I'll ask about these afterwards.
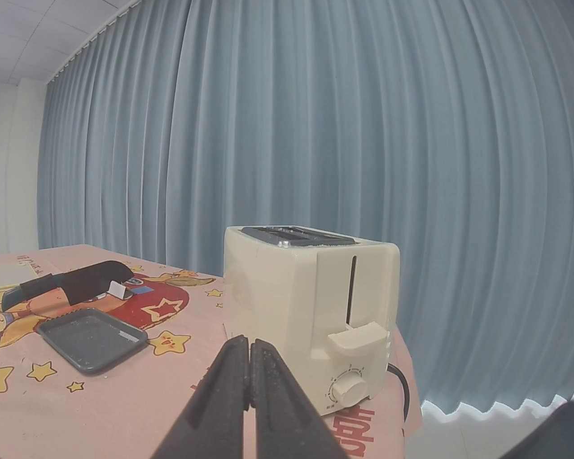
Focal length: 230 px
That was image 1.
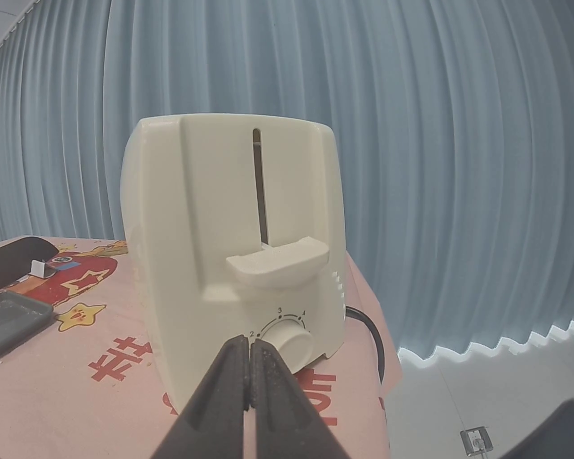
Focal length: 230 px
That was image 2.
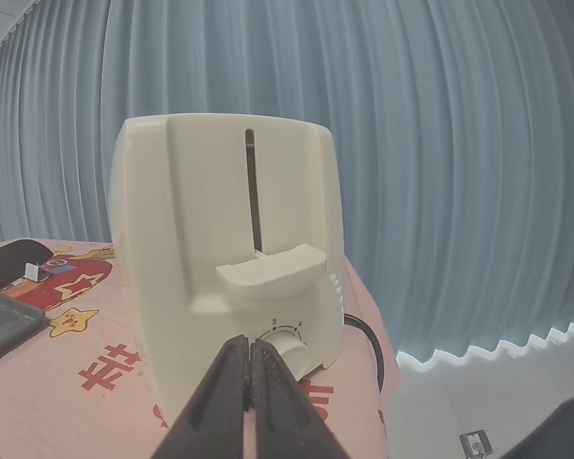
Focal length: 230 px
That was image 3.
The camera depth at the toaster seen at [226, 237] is 9.5 centimeters.
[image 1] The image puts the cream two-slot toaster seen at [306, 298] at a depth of 16.0 centimeters.
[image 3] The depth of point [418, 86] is 75.2 centimeters.
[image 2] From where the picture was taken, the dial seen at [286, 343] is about 11.1 centimeters away.
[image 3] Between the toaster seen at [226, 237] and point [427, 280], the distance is 106.3 centimeters.
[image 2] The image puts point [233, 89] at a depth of 85.6 centimeters.
